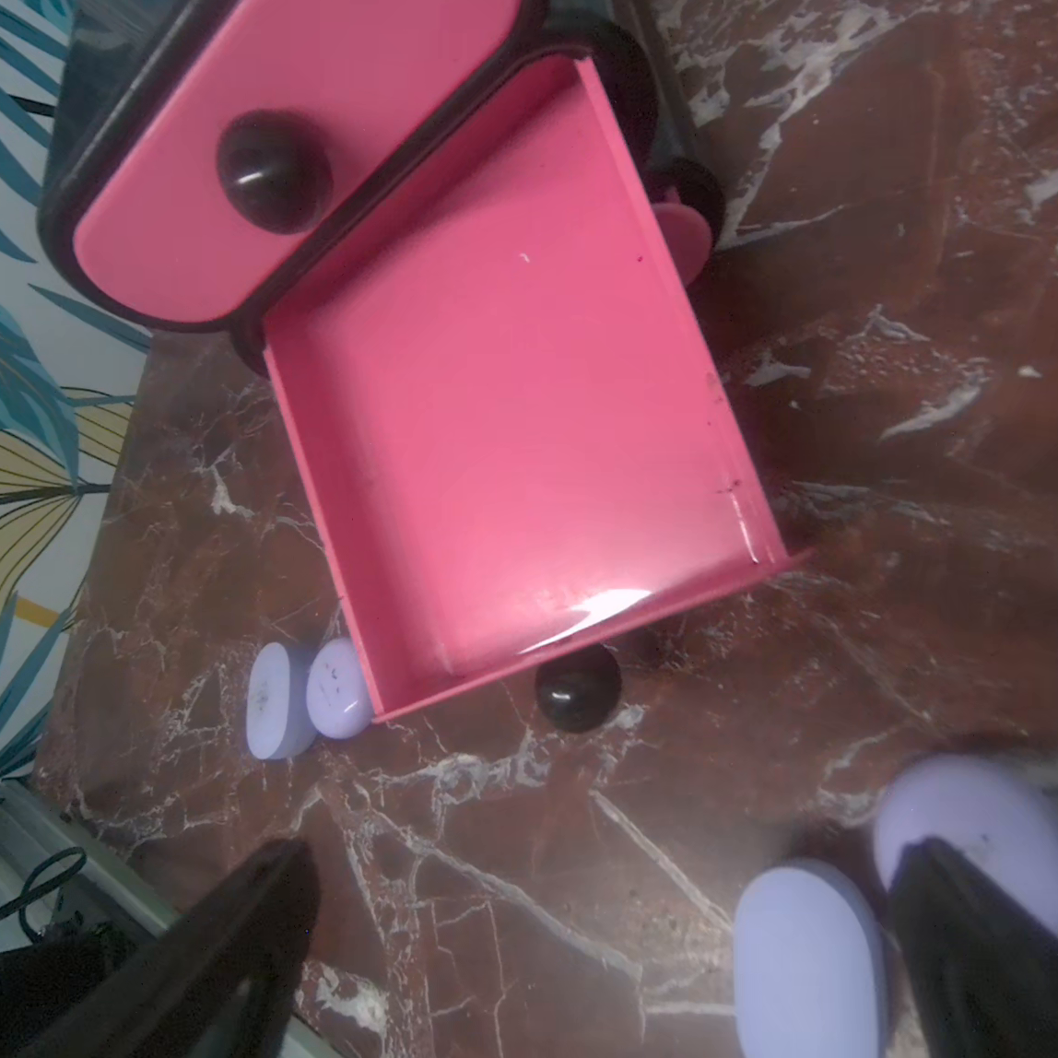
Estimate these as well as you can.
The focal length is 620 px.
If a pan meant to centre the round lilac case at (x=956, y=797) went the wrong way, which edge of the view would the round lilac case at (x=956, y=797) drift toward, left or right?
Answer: right
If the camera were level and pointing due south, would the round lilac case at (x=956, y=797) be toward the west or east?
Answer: west
